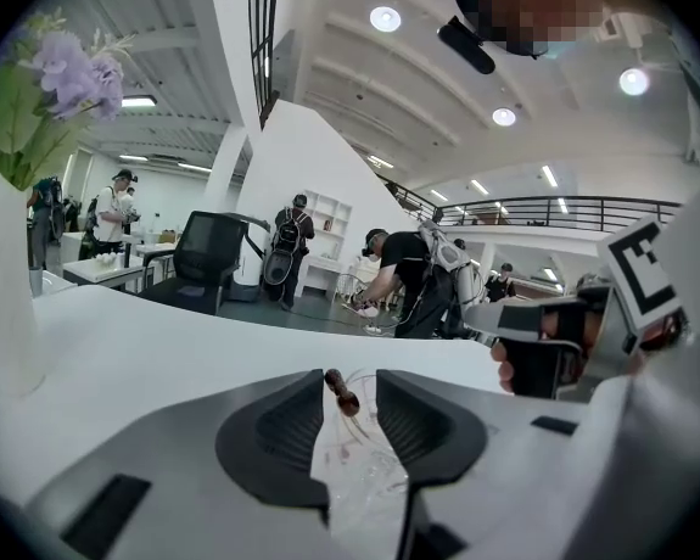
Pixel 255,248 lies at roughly 2.15 m from the camera.
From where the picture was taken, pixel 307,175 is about 3.28 m away.
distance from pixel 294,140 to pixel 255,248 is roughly 2.54 m
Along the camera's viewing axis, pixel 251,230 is 2.06 m out.
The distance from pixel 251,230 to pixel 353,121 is 7.01 m.
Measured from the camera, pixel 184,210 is 4.37 m away.
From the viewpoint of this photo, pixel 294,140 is 3.04 m away.
